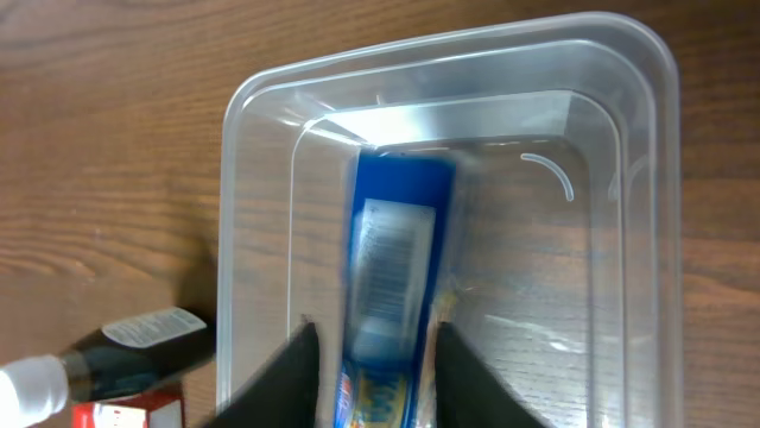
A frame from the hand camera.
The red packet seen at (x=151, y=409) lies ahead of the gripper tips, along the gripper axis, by 104 mm.
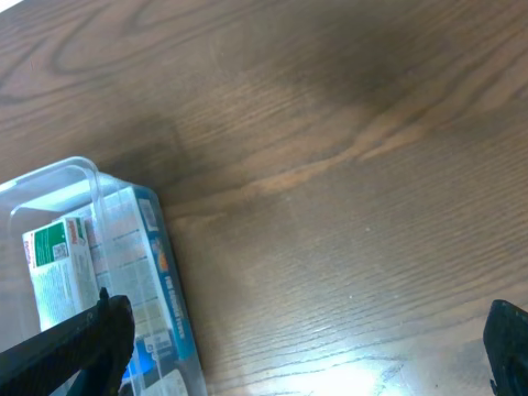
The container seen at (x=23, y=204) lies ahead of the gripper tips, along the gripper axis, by 215 mm.
